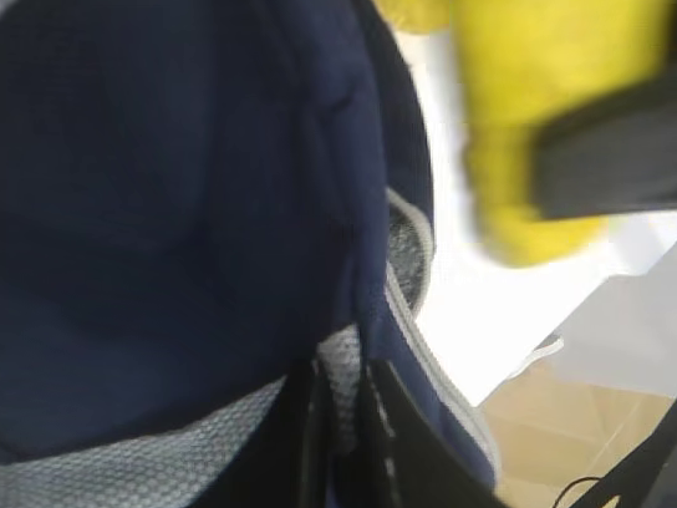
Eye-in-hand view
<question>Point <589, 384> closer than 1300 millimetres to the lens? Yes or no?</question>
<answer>no</answer>
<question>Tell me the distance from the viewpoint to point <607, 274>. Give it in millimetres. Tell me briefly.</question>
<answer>The picture puts point <607, 274> at a depth of 504 millimetres.</answer>
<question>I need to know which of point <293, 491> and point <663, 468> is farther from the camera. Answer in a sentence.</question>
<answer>Of the pair point <293, 491> and point <663, 468>, the one farther out is point <663, 468>.</answer>
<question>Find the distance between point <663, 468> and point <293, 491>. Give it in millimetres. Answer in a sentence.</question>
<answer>Point <293, 491> lies at a distance from point <663, 468> of about 616 millimetres.</answer>
